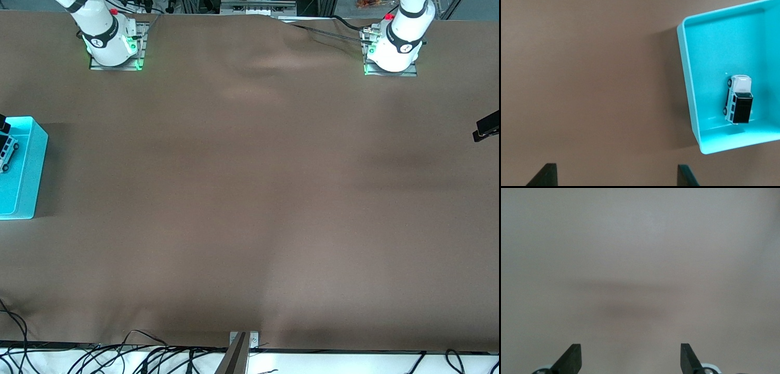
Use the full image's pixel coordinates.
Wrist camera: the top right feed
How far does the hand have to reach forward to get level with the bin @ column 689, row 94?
33.8 cm.

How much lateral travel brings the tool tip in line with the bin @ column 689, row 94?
Right: 15.3 cm.

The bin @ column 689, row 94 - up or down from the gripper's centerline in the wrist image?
Up.

